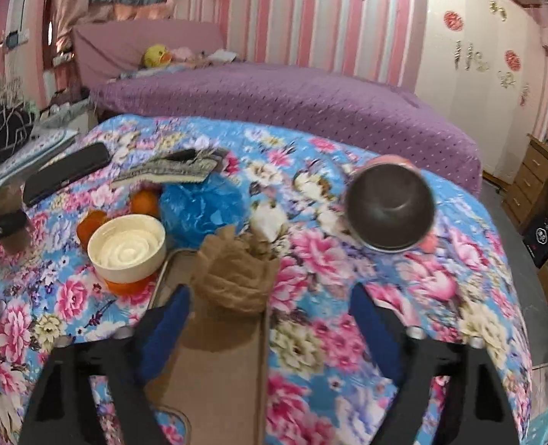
Question: Pick the farther one: the flat cardboard strip @ (222, 382) or the white round bowl @ (126, 248).
Answer: white round bowl

Question: how far away is the point at (170, 92) from the camera in this shot
Use inches. Roughly is fine. Digits only.
Answer: 34

Question: I want to know how far the pink metal-lined cup @ (391, 210) is from the camera. Use inches. Roughly is fine. Digits only.
Answer: 8

Question: Pick the farther one: the point at (360, 46) or the point at (220, 344).
Answer: point at (360, 46)

Question: Verify: the point at (386, 103) has smaller depth from the camera than the point at (352, 281). Yes or no?
Answer: no

Question: What is the distance between the camera and the point at (266, 77)? Use inches. Roughly is fine. Digits only.
Answer: 41

